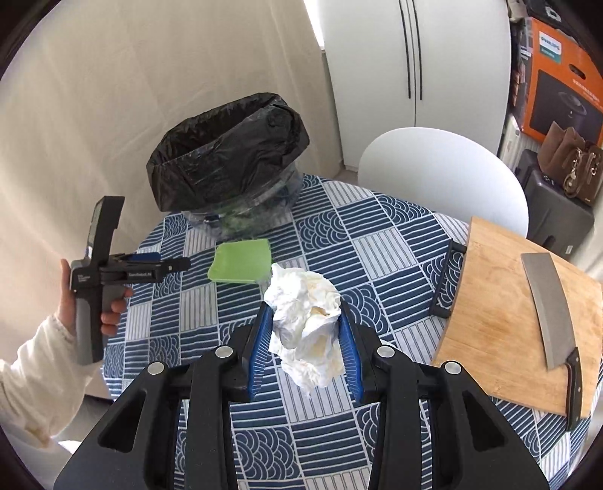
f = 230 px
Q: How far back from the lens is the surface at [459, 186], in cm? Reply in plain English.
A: Close to 37.6 centimeters.
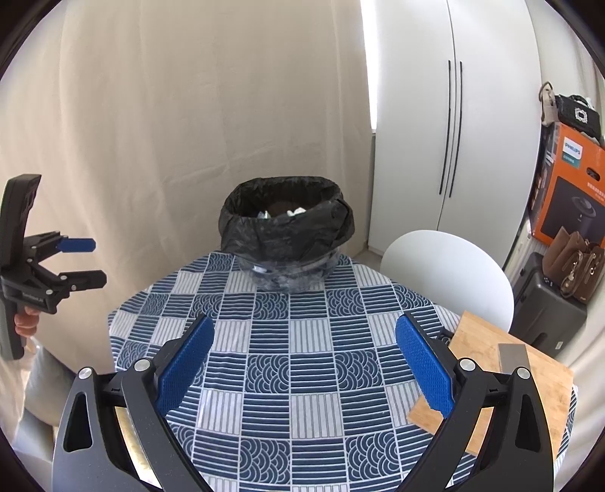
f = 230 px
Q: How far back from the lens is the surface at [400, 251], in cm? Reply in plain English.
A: Close to 57.9 centimeters.
